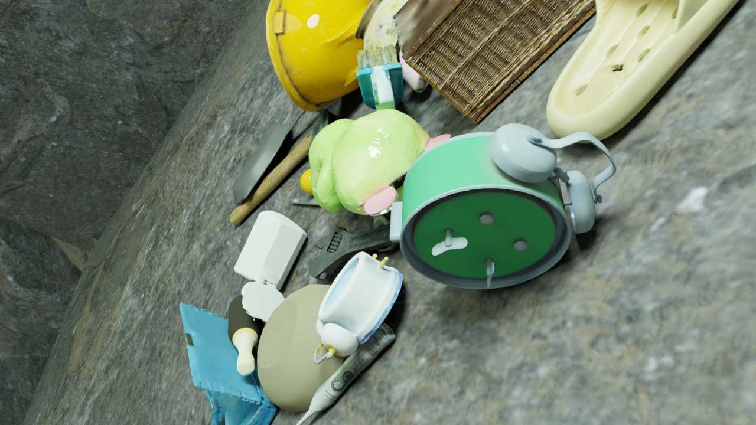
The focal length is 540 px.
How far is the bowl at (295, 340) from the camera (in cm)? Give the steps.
Edges: (302, 287), (301, 412)
Actual span ≈ 14.5 cm
Span in pixels = √((302 - 301)² + (412 - 287)²) = 125 px
Depth = focal length · actual span / span in pixels = 540 · 14.5 / 125 = 62.6 cm
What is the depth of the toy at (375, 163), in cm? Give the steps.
Edges: (315, 136), (449, 136)
Actual span ≈ 15.5 cm
Span in pixels = 449 - 315 = 134 px
Depth = focal length · actual span / span in pixels = 540 · 15.5 / 134 = 62.5 cm
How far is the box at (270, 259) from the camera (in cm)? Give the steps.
Edges: (285, 216), (249, 315)
Actual span ≈ 14.8 cm
Span in pixels = √((285 - 249)² + (315 - 216)²) = 105 px
Depth = focal length · actual span / span in pixels = 540 · 14.8 / 105 = 76.1 cm
